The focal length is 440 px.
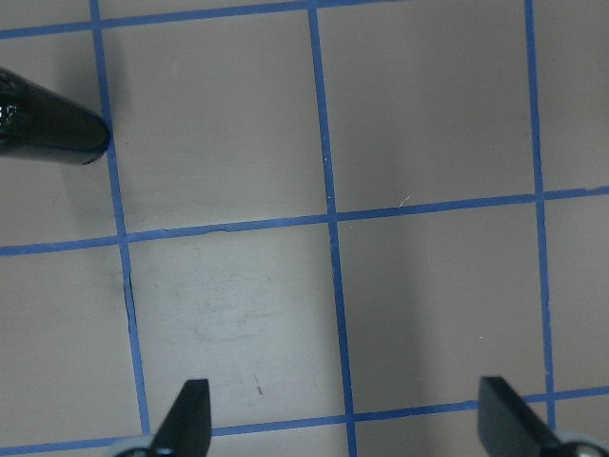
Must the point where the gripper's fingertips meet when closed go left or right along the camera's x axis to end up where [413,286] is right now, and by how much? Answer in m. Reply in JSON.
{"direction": "right", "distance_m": 0.109}

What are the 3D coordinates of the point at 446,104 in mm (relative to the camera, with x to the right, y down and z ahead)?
(156, -139, 497)

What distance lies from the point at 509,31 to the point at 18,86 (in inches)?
19.27

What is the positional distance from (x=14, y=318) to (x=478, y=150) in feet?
1.852

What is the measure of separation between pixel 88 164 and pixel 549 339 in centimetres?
56.9

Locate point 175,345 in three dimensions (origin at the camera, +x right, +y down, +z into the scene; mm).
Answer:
(-154, 136, 510)

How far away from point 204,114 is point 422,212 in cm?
27.0

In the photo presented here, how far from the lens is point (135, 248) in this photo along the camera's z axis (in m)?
0.502

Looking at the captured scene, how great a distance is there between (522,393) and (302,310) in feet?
0.918

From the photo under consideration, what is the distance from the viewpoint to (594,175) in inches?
19.84

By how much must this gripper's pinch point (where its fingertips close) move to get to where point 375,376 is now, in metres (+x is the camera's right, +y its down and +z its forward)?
(0.066, 0.116, 0.355)

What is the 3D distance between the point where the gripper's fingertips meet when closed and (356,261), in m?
0.349

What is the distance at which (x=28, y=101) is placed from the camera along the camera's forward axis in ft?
1.143

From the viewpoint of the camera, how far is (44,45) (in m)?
0.487

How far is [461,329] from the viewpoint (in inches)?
20.21

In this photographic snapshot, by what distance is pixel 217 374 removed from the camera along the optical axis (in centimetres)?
51.3

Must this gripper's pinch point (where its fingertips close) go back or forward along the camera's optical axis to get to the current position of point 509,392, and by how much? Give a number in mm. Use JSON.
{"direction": "back", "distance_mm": 29}

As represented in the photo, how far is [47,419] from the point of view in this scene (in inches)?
20.17

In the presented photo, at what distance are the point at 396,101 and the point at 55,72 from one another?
1.253 feet

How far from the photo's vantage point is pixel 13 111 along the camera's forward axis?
33.8 cm

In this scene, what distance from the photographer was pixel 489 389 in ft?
0.452

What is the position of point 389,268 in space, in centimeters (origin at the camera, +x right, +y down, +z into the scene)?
(9.3, 4.8, 50.8)
